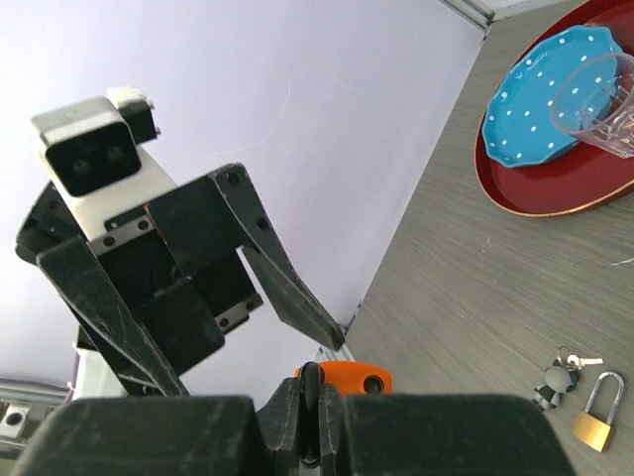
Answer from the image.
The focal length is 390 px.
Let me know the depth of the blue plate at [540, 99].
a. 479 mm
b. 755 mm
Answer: a
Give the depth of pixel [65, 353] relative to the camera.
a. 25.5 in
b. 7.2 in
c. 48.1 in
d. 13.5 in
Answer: a
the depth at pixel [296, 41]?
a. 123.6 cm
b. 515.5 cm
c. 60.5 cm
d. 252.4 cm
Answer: c
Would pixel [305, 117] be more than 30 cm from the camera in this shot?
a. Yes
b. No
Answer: a
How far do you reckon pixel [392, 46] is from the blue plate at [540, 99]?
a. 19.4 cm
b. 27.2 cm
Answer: b
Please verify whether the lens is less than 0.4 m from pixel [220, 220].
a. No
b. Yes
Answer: b
